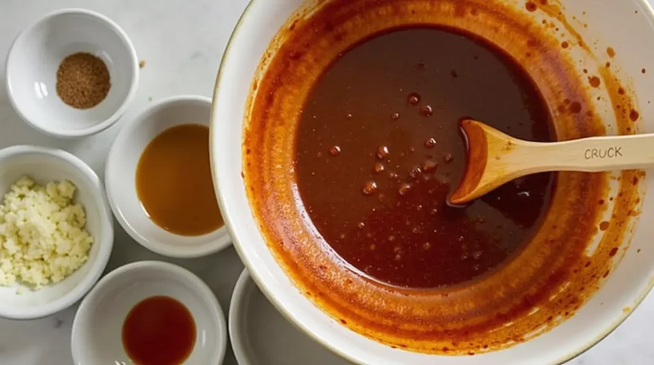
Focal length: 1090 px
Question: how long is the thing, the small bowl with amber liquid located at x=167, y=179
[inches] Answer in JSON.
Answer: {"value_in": 3.9}

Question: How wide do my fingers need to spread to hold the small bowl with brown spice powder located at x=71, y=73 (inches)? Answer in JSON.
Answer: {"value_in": 3.2}

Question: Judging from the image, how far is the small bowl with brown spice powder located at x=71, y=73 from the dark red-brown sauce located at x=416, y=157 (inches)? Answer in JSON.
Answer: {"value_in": 9.1}

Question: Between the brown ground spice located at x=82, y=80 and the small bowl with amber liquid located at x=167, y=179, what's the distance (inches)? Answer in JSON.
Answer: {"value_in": 3.4}

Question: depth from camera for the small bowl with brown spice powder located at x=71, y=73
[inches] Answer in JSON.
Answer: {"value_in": 27.9}

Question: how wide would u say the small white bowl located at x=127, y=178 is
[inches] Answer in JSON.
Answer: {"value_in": 3.6}

